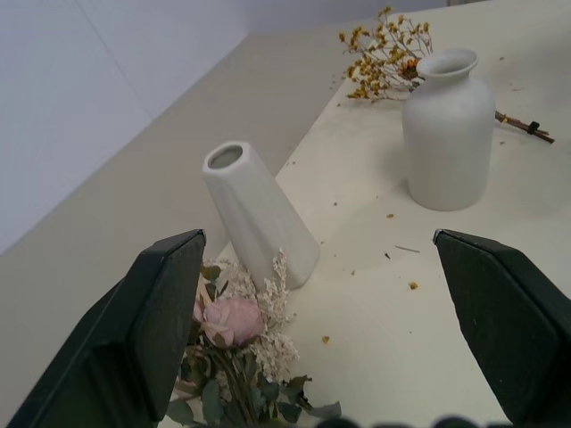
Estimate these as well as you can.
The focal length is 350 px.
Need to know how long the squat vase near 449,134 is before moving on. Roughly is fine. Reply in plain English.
Judging from the image, the squat vase near 449,134 is about 147 millimetres long.
